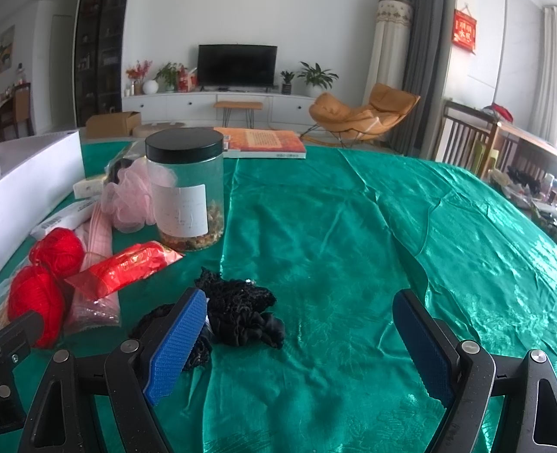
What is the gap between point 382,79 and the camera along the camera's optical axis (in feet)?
7.620

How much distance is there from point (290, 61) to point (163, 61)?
4.776 feet

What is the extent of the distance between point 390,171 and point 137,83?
315.9 cm

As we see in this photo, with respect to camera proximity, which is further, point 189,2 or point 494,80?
point 189,2

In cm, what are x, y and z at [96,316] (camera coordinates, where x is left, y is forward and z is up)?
(14.3, 16.4, -7.1)

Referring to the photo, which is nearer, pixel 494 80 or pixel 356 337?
pixel 356 337

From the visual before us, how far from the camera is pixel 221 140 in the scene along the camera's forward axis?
0.248 m

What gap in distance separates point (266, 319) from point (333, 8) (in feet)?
10.404

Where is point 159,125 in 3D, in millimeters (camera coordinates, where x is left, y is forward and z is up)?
(1300, 2541, 1067)

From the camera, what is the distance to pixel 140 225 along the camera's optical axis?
0.947 feet

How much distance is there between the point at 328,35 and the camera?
91.72 inches

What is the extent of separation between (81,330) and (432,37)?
2864 millimetres

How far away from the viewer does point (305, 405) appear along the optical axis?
153 millimetres

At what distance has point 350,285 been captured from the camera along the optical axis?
0.255m

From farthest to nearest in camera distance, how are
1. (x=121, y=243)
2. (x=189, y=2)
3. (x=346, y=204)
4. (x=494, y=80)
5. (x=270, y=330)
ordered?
(x=189, y=2) → (x=494, y=80) → (x=346, y=204) → (x=121, y=243) → (x=270, y=330)

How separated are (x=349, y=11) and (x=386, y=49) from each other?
63.8cm

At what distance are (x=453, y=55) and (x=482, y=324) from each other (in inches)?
101.11

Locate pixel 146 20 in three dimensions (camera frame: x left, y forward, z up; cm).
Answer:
(158.4, 210.5, 232.7)

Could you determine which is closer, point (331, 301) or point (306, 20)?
point (331, 301)

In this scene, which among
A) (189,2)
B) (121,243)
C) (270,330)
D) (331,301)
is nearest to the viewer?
(270,330)

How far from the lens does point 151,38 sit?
2254mm

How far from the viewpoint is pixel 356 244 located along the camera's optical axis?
31.3 centimetres

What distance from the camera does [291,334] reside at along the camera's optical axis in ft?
0.672
